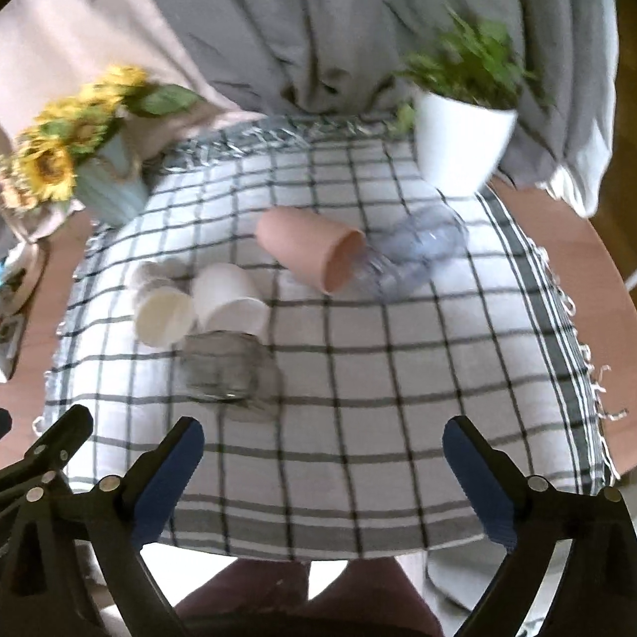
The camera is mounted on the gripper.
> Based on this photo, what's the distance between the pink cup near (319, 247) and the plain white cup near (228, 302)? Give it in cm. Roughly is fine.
10 cm
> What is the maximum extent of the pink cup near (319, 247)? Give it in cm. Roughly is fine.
11 cm
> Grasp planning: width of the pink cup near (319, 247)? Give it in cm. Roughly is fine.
7 cm
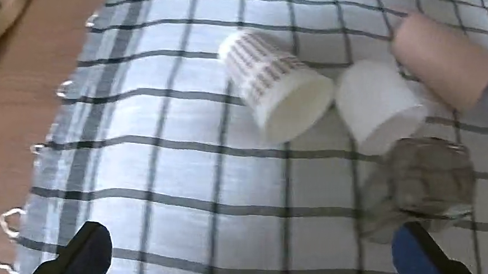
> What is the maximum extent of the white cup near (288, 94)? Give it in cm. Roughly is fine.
10 cm
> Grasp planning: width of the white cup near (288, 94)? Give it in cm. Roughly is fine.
6 cm
